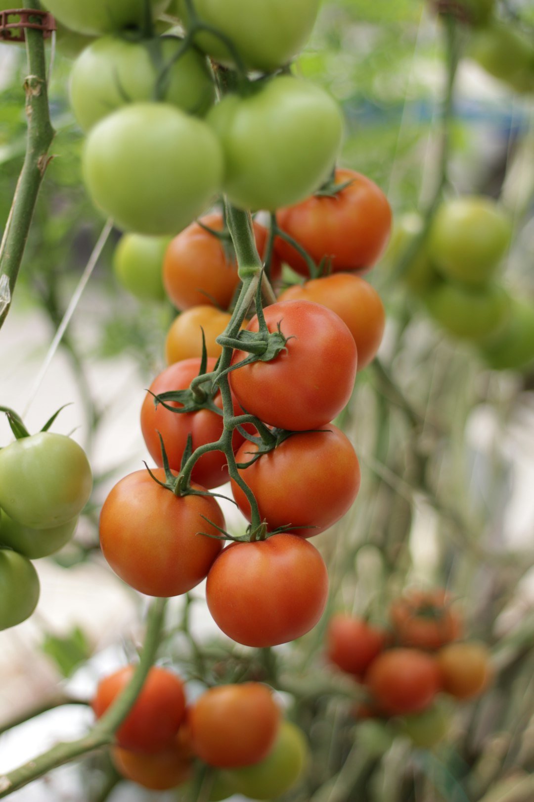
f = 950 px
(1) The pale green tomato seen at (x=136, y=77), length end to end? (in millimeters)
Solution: around 62 millimeters
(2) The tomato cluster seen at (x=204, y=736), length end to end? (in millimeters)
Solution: around 183 millimeters
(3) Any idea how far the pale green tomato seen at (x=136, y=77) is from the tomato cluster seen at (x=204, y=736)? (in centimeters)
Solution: around 56.3 centimeters
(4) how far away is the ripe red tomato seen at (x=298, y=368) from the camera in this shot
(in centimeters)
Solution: around 47.5 centimeters
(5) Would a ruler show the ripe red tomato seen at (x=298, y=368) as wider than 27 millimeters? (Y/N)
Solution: Y
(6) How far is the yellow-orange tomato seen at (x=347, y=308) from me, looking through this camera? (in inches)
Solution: around 22.6 inches
